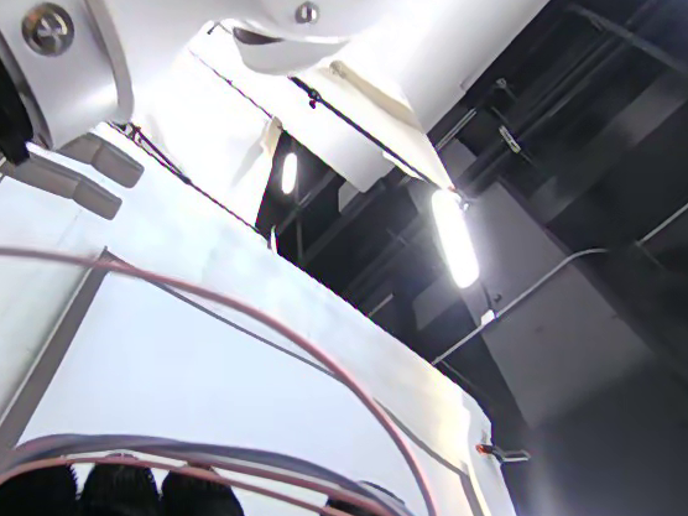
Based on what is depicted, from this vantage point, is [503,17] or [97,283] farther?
[503,17]

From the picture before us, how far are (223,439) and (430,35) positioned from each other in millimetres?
4544

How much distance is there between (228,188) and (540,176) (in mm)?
1978

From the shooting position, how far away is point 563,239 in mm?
4126

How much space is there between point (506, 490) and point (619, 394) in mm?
1869

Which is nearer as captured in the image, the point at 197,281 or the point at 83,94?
the point at 83,94

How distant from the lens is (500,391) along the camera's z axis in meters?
3.65

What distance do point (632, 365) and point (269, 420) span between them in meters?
2.54

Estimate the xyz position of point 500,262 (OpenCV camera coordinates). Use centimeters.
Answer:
(88.3, 3.4, 414.5)

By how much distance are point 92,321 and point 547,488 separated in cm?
272.3

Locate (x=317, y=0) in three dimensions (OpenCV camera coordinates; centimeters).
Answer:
(-0.8, -6.7, 18.0)

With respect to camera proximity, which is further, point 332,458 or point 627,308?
point 627,308

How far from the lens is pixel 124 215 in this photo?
1.16m

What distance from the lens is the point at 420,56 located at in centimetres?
504.6

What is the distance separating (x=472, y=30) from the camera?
5120 millimetres

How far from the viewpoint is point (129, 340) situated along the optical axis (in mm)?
897

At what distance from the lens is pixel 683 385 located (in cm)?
294.6

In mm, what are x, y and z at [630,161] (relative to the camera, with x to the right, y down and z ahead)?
(1555, -530, 4082)

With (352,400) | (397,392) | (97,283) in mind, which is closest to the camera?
(97,283)

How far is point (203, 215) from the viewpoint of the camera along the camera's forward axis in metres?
1.35

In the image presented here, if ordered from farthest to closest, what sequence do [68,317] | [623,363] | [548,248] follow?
[548,248] → [623,363] → [68,317]

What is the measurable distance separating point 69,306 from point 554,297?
125.15 inches

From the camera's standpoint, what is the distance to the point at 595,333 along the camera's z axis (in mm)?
3391
